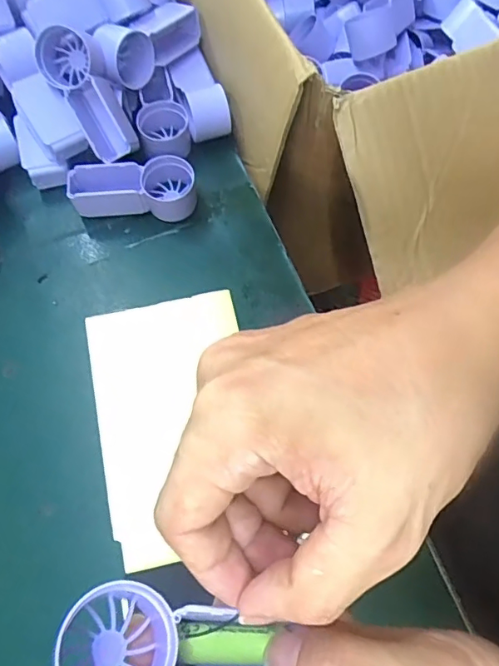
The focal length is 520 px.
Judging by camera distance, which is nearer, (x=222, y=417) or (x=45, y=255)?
(x=222, y=417)

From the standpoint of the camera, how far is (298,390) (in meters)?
0.146

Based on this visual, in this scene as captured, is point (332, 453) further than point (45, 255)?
No

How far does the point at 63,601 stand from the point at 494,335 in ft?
0.968

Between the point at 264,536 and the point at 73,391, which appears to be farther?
the point at 73,391

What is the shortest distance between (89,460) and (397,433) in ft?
0.817

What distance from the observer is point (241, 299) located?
0.386m

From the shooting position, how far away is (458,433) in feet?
0.484

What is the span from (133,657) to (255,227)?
0.973ft

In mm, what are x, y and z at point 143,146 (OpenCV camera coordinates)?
(-82, -145, 401)

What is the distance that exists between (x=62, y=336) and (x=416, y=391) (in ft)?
0.951

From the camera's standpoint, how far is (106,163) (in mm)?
382

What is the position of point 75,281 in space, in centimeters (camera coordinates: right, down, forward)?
(-13.1, -3.9, 38.9)

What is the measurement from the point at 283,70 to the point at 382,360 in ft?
0.823

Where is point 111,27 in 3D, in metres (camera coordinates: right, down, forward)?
(-0.104, -0.230, 0.389)

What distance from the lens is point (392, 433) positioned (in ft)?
0.482

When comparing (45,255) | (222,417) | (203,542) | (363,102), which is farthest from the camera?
(45,255)

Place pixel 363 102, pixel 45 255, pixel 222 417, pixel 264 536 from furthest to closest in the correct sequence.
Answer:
pixel 45 255, pixel 363 102, pixel 264 536, pixel 222 417

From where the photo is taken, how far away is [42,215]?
410 millimetres

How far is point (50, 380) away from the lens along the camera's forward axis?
35.9cm

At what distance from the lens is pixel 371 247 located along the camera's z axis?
353 millimetres

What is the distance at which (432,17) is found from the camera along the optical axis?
0.515 metres

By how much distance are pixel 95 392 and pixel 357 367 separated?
248 millimetres
